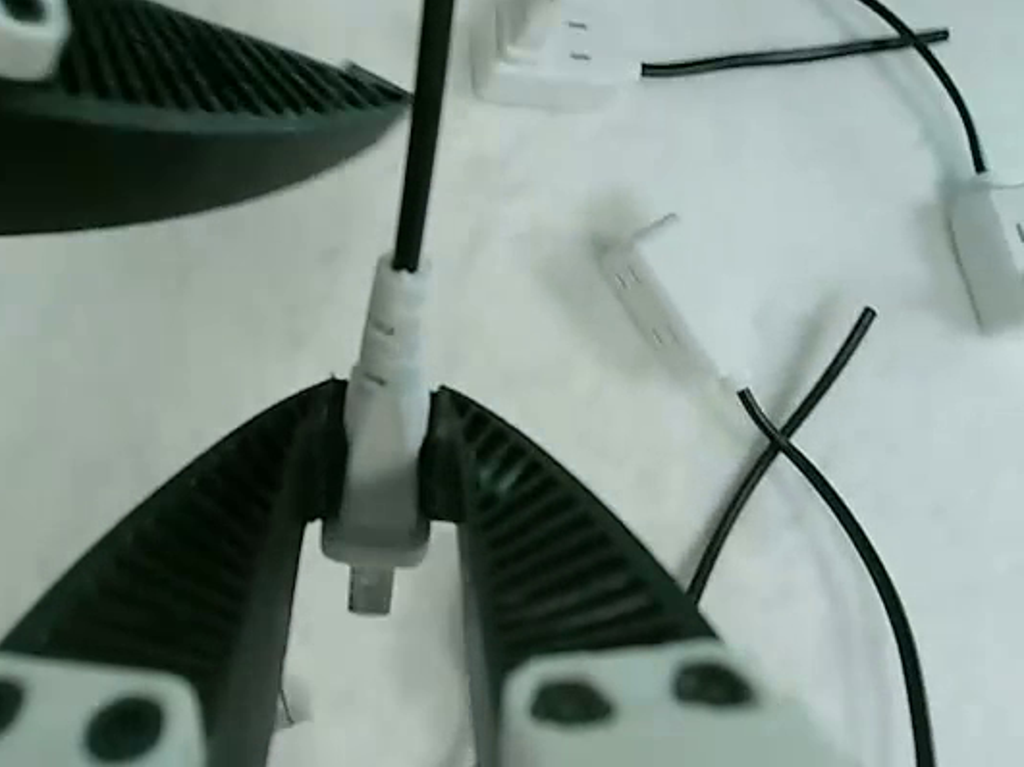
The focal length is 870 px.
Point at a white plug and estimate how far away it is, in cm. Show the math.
Location: (542, 52)
Edge pixels: (477, 89), (596, 21)
Span in pixels = √((596 − 477)² + (89 − 21)²) = 137 px
Actual span ≈ 5.0 cm
Depth = focal length × actual span ÷ span in pixels = 870 × 5.0 ÷ 137 = 31.8 cm
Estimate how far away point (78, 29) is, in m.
0.107
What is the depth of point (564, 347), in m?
0.285
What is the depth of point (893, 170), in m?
0.326
